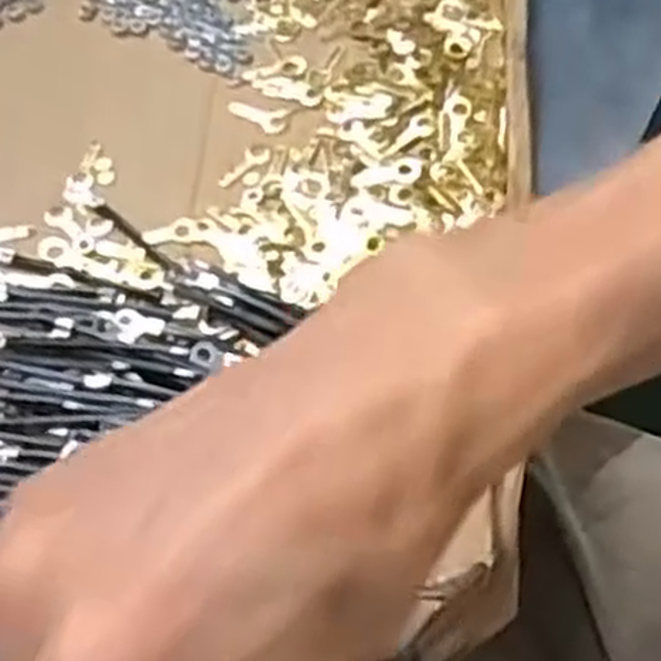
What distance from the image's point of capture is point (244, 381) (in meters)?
0.22

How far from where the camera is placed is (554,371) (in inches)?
8.80

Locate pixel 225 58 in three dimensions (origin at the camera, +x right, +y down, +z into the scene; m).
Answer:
(-0.042, -0.106, 0.449)

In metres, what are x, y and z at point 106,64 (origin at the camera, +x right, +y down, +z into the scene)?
(-0.088, -0.103, 0.445)

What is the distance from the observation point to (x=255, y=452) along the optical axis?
205mm

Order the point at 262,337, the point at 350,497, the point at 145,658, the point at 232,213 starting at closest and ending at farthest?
1. the point at 145,658
2. the point at 350,497
3. the point at 262,337
4. the point at 232,213

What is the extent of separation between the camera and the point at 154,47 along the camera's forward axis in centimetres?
45.0

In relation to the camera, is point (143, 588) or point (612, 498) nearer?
point (143, 588)

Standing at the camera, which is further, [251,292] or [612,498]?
[612,498]

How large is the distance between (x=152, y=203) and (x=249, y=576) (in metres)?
0.24

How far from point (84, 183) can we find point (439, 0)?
16.4cm

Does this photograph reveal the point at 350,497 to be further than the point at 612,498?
No

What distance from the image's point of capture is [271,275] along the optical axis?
37.9cm

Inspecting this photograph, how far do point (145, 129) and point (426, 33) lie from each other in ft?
0.39

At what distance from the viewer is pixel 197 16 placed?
0.46 meters

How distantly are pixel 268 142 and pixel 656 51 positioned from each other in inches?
6.41

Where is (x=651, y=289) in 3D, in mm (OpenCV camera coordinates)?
(68, -8, 234)

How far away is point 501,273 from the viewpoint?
23.5cm

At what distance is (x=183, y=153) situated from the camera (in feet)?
1.37

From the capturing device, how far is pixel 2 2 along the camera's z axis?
463mm

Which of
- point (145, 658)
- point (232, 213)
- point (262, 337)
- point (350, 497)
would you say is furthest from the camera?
point (232, 213)
